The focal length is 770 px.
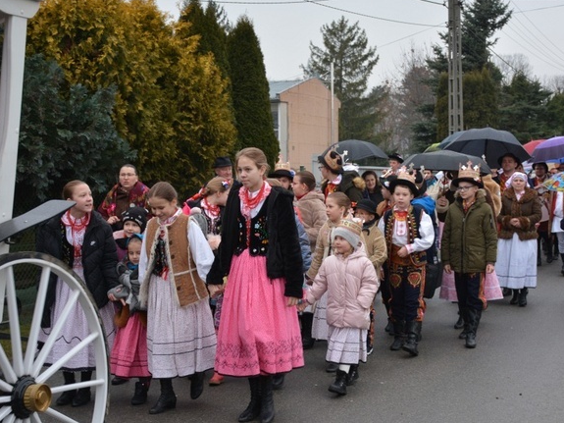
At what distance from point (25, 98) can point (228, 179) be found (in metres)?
2.49

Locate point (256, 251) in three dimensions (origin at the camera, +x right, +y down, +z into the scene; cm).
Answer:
(-19, 31, 591)

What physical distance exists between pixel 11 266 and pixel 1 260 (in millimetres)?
118

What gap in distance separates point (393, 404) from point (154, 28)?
8.08 metres

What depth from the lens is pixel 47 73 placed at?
9439mm

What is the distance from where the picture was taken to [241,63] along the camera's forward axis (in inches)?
904

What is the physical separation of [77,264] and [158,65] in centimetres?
619

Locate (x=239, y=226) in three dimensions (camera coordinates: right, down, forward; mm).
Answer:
(-326, 114, 5995)

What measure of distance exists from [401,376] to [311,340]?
155 cm

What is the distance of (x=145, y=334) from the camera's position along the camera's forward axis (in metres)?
6.46

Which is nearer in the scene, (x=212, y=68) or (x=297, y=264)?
(x=297, y=264)

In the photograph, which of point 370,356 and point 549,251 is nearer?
point 370,356

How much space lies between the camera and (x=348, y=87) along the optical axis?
210 feet

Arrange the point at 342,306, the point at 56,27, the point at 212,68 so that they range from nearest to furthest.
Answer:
the point at 342,306 → the point at 56,27 → the point at 212,68

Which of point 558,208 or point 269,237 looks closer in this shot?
point 269,237

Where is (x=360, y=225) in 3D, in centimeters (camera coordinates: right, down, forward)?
(73, 13, 712)

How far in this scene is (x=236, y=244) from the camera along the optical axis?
19.7 ft

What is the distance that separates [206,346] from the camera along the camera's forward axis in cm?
633

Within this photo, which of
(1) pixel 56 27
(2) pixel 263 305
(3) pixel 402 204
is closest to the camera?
(2) pixel 263 305

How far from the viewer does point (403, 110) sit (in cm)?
6454

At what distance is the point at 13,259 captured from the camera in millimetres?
3699

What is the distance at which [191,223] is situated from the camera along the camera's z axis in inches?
249

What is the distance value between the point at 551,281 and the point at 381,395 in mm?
7501
